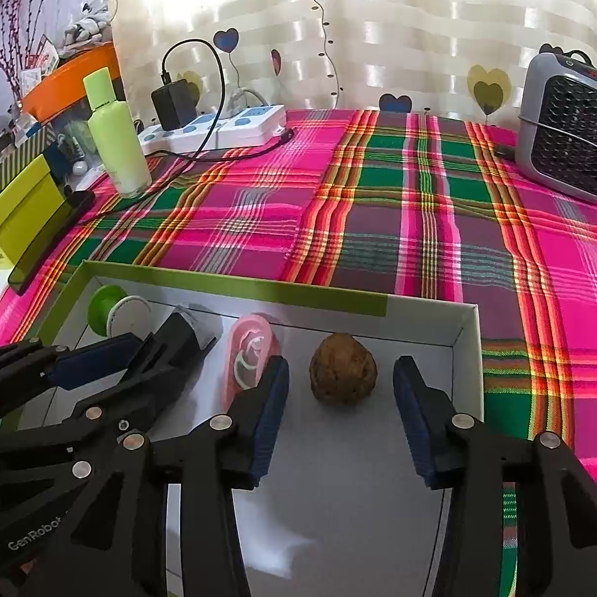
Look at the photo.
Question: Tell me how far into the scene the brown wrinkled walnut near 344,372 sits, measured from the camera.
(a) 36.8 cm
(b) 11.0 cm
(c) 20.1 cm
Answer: b

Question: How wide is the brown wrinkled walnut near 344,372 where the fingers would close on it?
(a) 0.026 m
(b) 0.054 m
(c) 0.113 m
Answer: a

